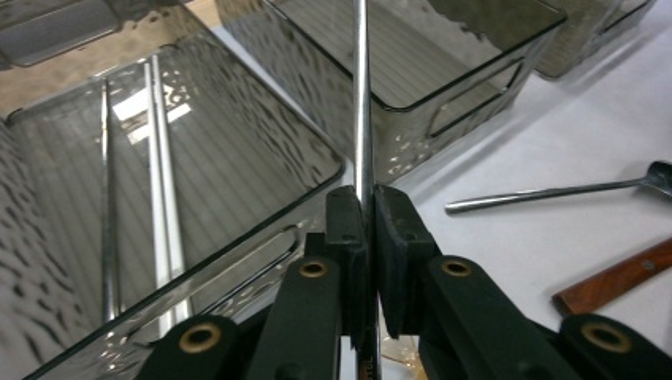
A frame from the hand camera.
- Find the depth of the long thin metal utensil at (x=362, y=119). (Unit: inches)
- 6.0 in.
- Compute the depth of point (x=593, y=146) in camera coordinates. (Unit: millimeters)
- 261 mm.
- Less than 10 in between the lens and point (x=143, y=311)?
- Yes.
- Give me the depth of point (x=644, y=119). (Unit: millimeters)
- 276 mm.
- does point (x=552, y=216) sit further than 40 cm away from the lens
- No.
